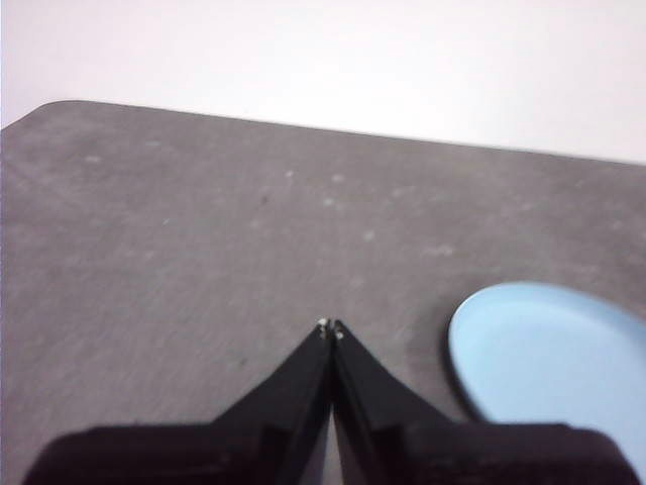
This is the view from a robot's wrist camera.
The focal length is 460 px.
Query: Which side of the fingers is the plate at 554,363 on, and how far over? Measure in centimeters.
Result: right: 18.0
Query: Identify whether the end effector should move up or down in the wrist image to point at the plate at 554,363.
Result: down
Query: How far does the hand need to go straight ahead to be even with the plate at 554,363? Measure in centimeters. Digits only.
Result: 19.9
